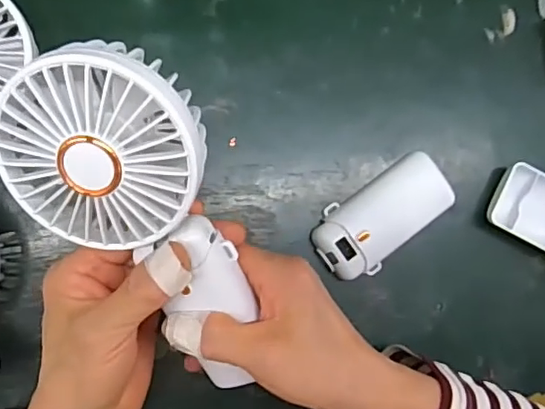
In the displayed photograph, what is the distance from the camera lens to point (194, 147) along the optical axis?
230 millimetres

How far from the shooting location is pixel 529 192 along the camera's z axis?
0.386m

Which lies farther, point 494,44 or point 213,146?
point 494,44

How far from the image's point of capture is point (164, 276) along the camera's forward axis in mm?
250

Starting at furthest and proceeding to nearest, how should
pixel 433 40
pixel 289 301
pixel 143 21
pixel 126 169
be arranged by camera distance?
pixel 433 40 > pixel 143 21 > pixel 289 301 > pixel 126 169

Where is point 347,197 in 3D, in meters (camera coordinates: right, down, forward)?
(0.048, -0.004, 0.372)

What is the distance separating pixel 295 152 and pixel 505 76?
0.156 m

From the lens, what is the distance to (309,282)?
271 mm

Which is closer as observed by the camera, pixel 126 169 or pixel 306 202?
pixel 126 169

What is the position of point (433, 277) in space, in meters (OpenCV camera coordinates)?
(0.107, 0.049, 0.381)

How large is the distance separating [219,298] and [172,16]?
0.612 ft

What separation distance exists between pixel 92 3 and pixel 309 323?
0.233m

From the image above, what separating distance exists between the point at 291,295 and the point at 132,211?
3.28 inches

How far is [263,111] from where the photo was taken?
1.188 ft

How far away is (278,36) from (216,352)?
8.20 inches

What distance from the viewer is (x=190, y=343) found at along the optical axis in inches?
10.26

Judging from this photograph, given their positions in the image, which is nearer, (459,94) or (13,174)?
(13,174)

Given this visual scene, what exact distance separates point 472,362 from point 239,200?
0.191 meters

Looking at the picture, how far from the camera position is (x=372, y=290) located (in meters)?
0.372

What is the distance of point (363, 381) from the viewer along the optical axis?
264 mm

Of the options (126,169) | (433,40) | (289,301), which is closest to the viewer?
(126,169)

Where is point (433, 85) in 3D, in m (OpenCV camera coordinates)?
(0.107, -0.079, 0.389)

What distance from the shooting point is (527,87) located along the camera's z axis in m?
0.401
